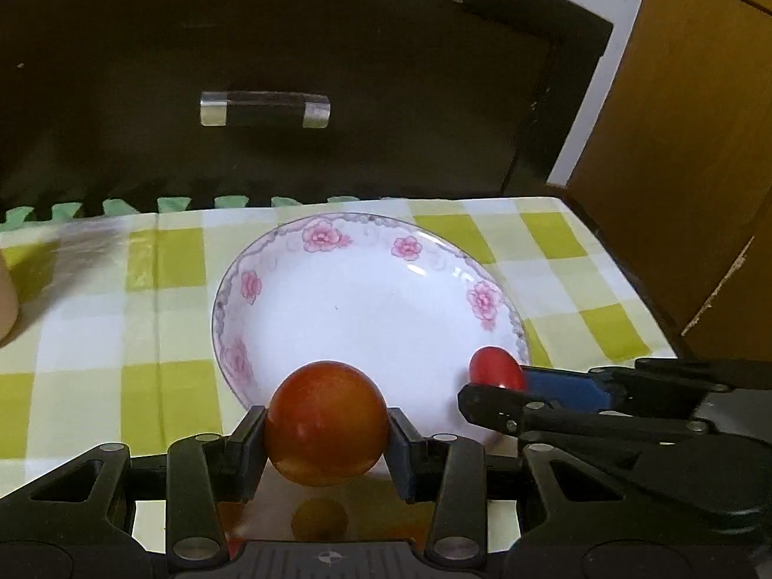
> The floral plate or the round orange-red fruit, farther from camera?
The floral plate.
> Teleop here, how wide is the round orange-red fruit so I can set the jaws?
About 3.8 centimeters.
